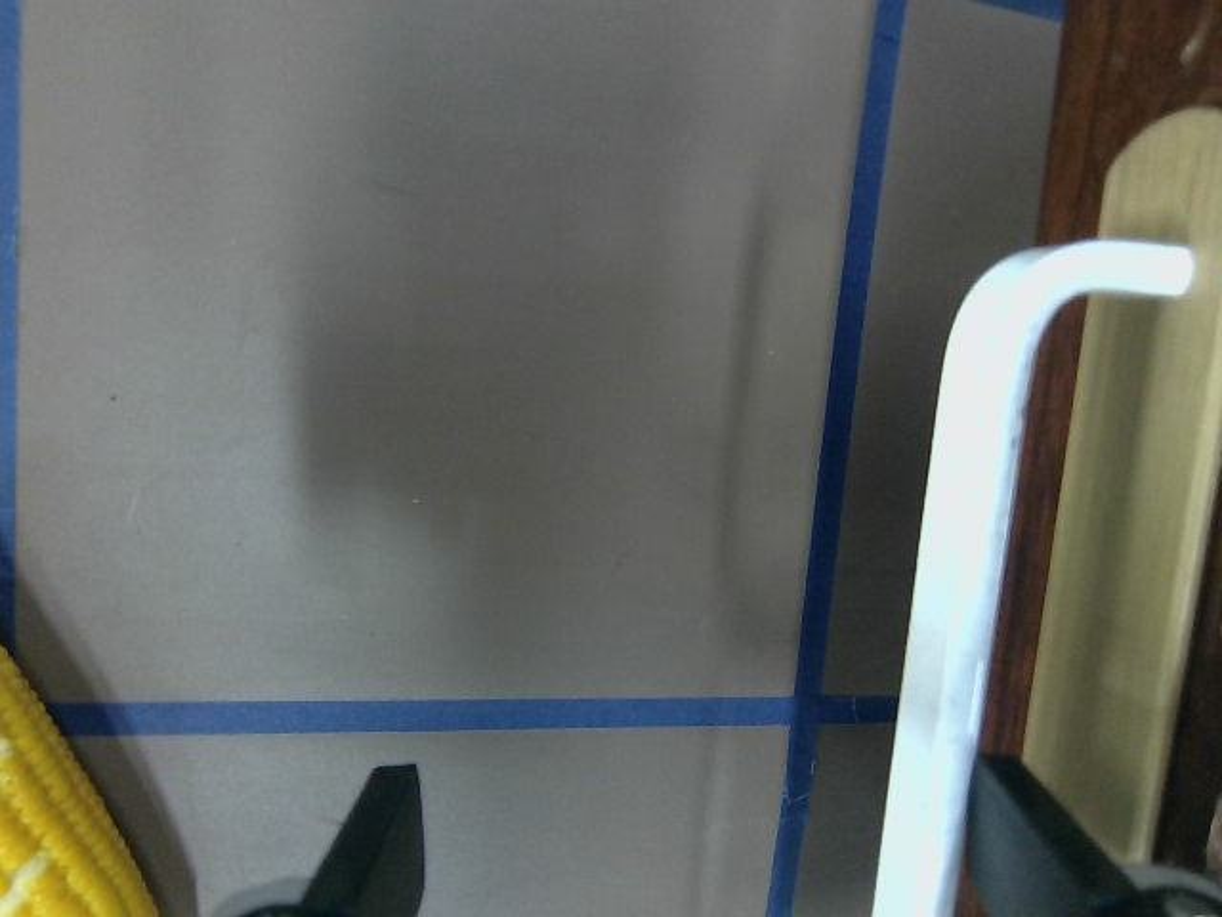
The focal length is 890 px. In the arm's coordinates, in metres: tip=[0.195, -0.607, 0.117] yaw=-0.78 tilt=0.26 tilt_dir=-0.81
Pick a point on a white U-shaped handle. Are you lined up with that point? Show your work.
White U-shaped handle: at (1012, 304)
Where the gripper would land: (560, 603)
Error right in the picture ≈ 0.039 m
Error up in the picture ≈ 0.083 m
Picture right, in the arm's axes = (cos(yaw), sin(yaw)) = (cos(-0.78), sin(-0.78)) = (0.711, -0.703)
Picture up, in the arm's axes = (-sin(yaw), cos(yaw)) = (0.703, 0.711)
Move = error right · picture right + error up · picture up = 0.039 · (0.711, -0.703) + 0.083 · (0.703, 0.711) = (0.086, 0.032) m
New position = tip + move = (0.195, -0.607) + (0.086, 0.032) = (0.281, -0.575) m
Length of the move = √(0.086² + 0.032²) = 0.092 m
Lined up (within 0.02 m)? 0.092 ≥ 0.02, so no
